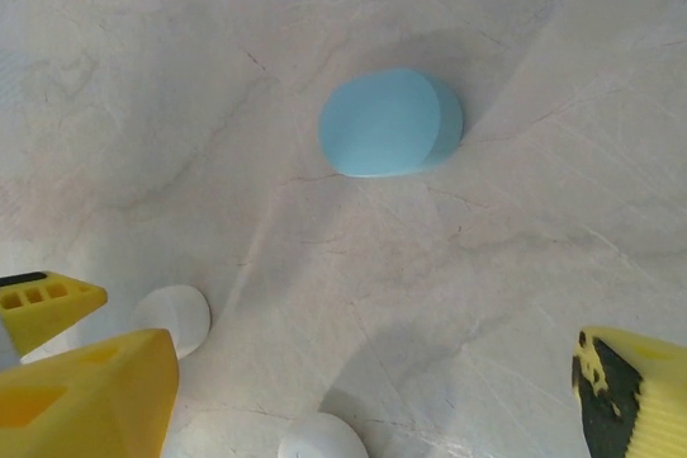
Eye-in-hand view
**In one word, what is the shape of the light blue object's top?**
Oval

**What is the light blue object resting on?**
The light blue object is resting on a pale, marbled surface.

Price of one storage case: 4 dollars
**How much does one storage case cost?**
One storage case costs 4 dollars.

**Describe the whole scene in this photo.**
A light, marbled surface with faint veins and scratches is seen from a camera near a gripper. Smooth rounded objects rest on it, one light blue and two white, casting soft shadows. Yellow gripper parts reach in from the left and right edges, and the one on the right has a black patch.

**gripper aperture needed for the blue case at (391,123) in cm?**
4.1 centimetres

